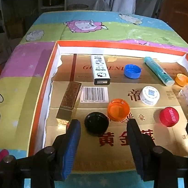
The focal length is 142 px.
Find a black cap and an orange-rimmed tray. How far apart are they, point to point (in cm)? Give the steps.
Black cap: pixel (96, 123), depth ≈ 17.1 cm
Orange-rimmed tray: pixel (42, 96), depth ≈ 17.4 cm
Gap across the image ≈ 8.0 cm
Depth gap = 17.4 − 17.1 = 0.3 cm
Straight-line distance = √(gap across the image² + depth gap²) = √(8.0² + 0.3²) = 8.0 cm
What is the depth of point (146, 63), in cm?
28.5
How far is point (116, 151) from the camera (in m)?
0.16
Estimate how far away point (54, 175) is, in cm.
6.6
